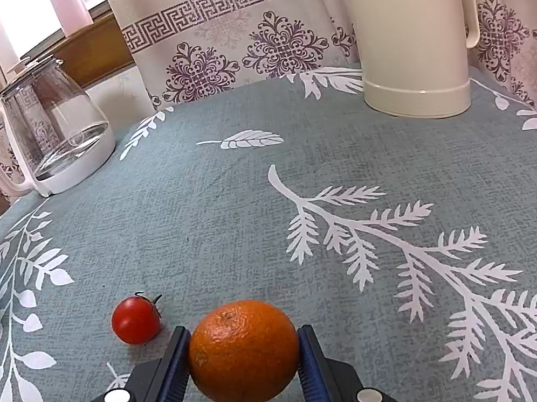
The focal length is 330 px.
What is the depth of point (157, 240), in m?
0.253
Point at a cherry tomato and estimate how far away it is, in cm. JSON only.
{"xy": [137, 323], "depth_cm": 17.5}
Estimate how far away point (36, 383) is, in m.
0.183
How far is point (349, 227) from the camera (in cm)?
19.7
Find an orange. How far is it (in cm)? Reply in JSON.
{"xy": [245, 350], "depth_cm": 10.0}
